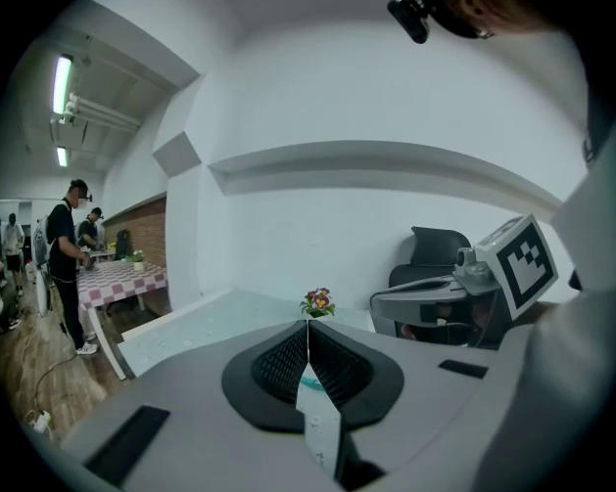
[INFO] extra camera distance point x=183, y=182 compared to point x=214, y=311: 15.9 centimeters.
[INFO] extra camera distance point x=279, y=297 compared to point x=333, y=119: 26.4 centimeters.
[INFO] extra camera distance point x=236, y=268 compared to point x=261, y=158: 17.3 centimeters.
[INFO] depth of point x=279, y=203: 76.9 centimeters.
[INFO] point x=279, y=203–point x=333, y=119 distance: 48.2 centimeters.
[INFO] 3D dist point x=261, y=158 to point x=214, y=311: 77.4 centimeters.
